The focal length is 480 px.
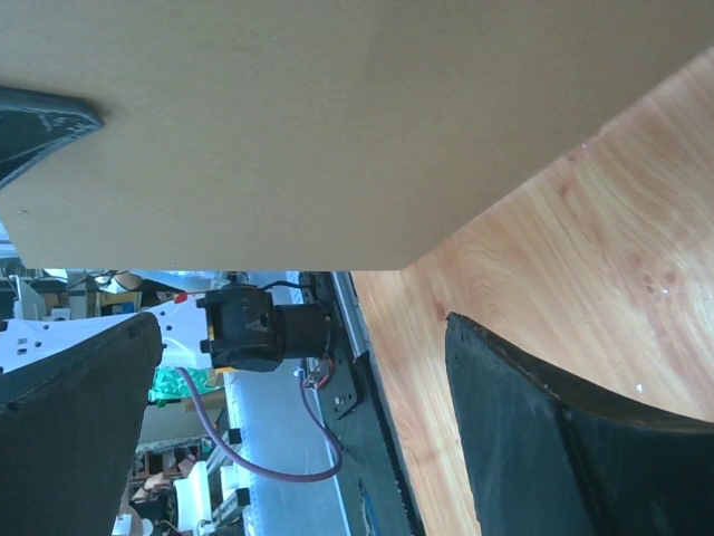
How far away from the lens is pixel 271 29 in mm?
167

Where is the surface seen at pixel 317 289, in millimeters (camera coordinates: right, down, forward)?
(-50, 27, 594)

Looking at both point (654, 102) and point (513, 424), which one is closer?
point (513, 424)

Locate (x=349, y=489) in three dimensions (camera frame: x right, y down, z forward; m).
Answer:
(-0.009, 0.241, 0.522)

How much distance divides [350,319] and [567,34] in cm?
38.1

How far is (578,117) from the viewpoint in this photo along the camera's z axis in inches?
10.21

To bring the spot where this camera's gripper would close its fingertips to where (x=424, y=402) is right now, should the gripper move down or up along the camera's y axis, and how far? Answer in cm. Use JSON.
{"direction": "down", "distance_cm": 9.8}

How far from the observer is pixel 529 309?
0.32m

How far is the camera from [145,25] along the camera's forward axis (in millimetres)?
157

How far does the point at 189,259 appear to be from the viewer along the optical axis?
13.69 inches

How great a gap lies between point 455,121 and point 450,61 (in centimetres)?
4.5

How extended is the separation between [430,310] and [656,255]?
188 mm

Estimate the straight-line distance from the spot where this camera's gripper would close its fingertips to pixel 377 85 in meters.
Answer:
0.11

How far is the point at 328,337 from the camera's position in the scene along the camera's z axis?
0.55m

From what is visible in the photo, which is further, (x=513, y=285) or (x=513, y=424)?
(x=513, y=285)

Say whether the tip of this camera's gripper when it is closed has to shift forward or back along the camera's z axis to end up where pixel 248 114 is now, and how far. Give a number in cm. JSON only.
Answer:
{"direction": "forward", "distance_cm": 5.8}

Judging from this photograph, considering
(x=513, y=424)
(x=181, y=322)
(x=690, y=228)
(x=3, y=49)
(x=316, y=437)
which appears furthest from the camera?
(x=316, y=437)

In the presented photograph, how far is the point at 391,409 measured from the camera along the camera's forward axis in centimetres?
45.9

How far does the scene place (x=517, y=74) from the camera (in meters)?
0.22

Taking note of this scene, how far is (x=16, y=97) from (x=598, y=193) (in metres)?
0.28

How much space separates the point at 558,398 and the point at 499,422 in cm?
2.3

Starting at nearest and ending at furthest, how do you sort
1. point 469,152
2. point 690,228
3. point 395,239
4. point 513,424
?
point 513,424, point 690,228, point 469,152, point 395,239

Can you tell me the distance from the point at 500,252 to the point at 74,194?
0.27m

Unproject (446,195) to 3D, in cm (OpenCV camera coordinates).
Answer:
(5.8, -4.7, 31.9)

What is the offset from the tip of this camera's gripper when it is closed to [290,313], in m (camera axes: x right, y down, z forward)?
(-0.056, 0.033, 0.385)

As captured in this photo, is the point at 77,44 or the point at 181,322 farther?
the point at 181,322

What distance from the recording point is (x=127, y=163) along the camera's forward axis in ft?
0.74
